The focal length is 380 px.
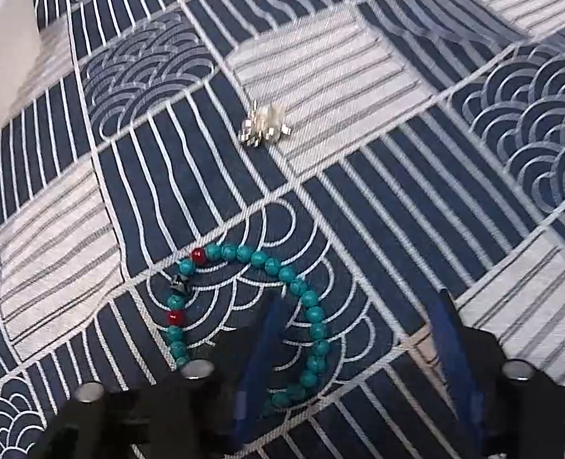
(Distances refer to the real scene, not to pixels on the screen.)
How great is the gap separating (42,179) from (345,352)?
0.166 meters

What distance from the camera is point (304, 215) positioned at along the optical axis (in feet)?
0.471

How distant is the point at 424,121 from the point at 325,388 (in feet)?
0.378

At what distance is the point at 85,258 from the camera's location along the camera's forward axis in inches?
5.87

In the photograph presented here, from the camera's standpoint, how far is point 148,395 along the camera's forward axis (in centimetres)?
8.1

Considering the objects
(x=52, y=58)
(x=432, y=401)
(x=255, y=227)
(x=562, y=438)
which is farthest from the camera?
(x=52, y=58)

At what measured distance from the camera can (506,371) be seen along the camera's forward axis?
6.8 cm

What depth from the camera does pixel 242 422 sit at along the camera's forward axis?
0.075 m

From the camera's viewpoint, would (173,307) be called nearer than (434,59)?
Yes

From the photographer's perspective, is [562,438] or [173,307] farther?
[173,307]

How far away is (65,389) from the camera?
13.2cm

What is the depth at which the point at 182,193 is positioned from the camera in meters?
0.153

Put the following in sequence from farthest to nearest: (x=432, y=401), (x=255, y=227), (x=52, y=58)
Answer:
(x=52, y=58) > (x=255, y=227) > (x=432, y=401)

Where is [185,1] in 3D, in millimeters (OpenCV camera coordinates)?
(-65, -135, 196)

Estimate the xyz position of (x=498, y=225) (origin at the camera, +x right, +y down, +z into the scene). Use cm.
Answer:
(8.4, -0.1, 13.1)

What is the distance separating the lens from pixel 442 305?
0.333ft

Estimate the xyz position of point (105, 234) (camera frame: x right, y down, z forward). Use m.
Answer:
(-0.077, 0.003, 0.151)

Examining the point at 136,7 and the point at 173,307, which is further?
the point at 136,7

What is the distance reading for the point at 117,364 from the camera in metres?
0.133

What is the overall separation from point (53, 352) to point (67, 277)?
34 millimetres

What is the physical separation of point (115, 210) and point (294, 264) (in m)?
0.082

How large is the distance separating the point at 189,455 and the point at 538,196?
15.4 centimetres

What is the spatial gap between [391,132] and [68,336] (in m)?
0.163
